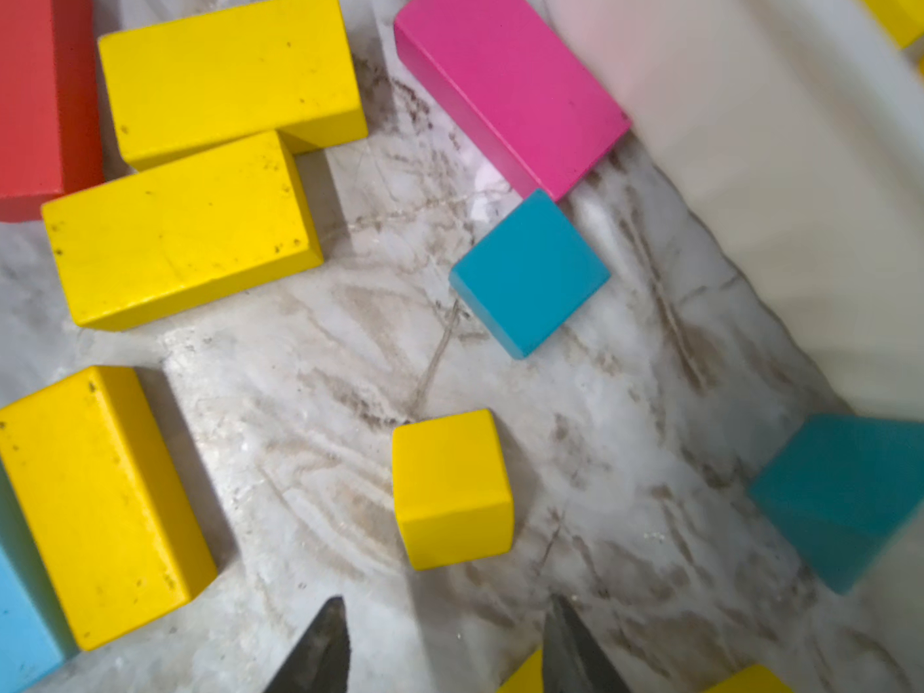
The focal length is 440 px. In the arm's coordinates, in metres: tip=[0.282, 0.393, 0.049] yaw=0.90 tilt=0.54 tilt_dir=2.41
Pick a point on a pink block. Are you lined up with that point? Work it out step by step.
Pink block: pixel (488, 58)
Spot straight below the gripper: (445, 573)
Gap right in the image ~ 0.009 m
Gap up in the image ~ 0.125 m
Image right, in the arm's axes = (cos(yaw), sin(yaw)) = (cos(0.90), sin(0.90)) = (0.622, 0.783)
Image up, in the arm's axes = (-sin(yaw), cos(yaw)) = (-0.783, 0.622)
Move = gap right * image right + gap up * image up = 0.009 * (0.622, 0.783) + 0.125 * (-0.783, 0.622) = (-0.092, 0.085) m
New position = tip + move = (0.282, 0.393) + (-0.092, 0.085) = (0.190, 0.478) m
Length of the move = sqrt((-0.092)**2 + 0.085**2) = 0.125 m
Lined up (within 0.02 m)? 0.125 >= 0.02, so no
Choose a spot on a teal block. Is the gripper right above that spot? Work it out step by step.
Teal block: pixel (532, 271)
Spot straight below the gripper: (445, 573)
Gap right in the image ~ 0.021 m
Gap up in the image ~ 0.074 m
Image right, in the arm's axes = (cos(yaw), sin(yaw)) = (cos(0.90), sin(0.90)) = (0.622, 0.783)
Image up, in the arm's axes = (-sin(yaw), cos(yaw)) = (-0.783, 0.622)
Move = gap right * image right + gap up * image up = 0.021 * (0.622, 0.783) + 0.074 * (-0.783, 0.622) = (-0.045, 0.062) m
New position = tip + move = (0.282, 0.393) + (-0.045, 0.062) = (0.237, 0.455) m
Length of the move = sqrt((-0.045)**2 + 0.062**2) = 0.077 m
Lined up (within 0.02 m)? 0.077 >= 0.02, so no
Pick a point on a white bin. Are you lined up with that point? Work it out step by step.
White bin: pixel (882, 238)
Spot straight below the gripper: (445, 573)
Gap right in the image ~ 0.074 m
Gap up in the image ~ 0.070 m
Image right, in the arm's axes = (cos(yaw), sin(yaw)) = (cos(0.90), sin(0.90)) = (0.622, 0.783)
Image up, in the arm's axes = (-sin(yaw), cos(yaw)) = (-0.783, 0.622)
Move = gap right * image right + gap up * image up = 0.074 * (0.622, 0.783) + 0.070 * (-0.783, 0.622) = (-0.009, 0.101) m
New position = tip + move = (0.282, 0.393) + (-0.009, 0.101) = (0.273, 0.494) m
Length of the move = sqrt((-0.009)**2 + 0.101**2) = 0.101 m
Lined up (within 0.02 m)? 0.101 >= 0.02, so no
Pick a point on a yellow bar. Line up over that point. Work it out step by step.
Yellow bar: pixel (117, 537)
Spot straight below the gripper: (445, 573)
Gap right in the image ~ -0.080 m
Gap up in the image ~ 0.013 m
Image right, in the arm's axes = (cos(yaw), sin(yaw)) = (cos(0.90), sin(0.90)) = (0.622, 0.783)
Image up, in the arm's axes = (-sin(yaw), cos(yaw)) = (-0.783, 0.622)
Move = gap right * image right + gap up * image up = -0.080 * (0.622, 0.783) + 0.013 * (-0.783, 0.622) = (-0.060, -0.055) m
New position = tip + move = (0.282, 0.393) + (-0.060, -0.055) = (0.222, 0.338) m
Length of the move = sqrt((-0.060)**2 + (-0.055)**2) = 0.081 m
Lined up before moving (within 0.02 m)? 0.081 >= 0.02, so no
